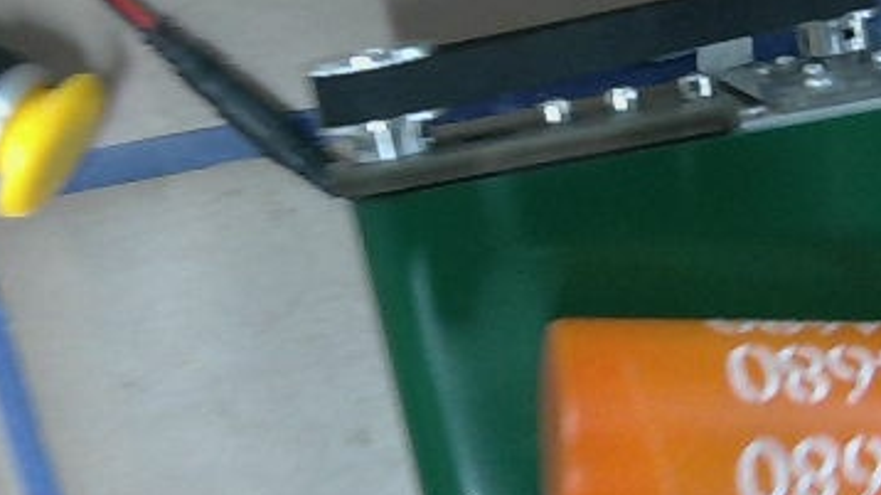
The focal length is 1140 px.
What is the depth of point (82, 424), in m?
0.30
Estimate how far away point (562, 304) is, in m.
0.23
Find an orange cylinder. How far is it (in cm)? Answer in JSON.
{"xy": [709, 444], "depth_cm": 20.1}
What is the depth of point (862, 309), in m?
0.23
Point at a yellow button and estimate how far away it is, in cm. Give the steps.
Location: (52, 129)
Opposite edges: (8, 121), (75, 163)
Size in the image = sqrt((75 - 8)^2 + (163 - 121)^2) = 79 px
Physical size ≈ 1.9 cm
Depth = focal length * physical size / size in the image = 1140 * 1.9 / 79 = 27.4 cm
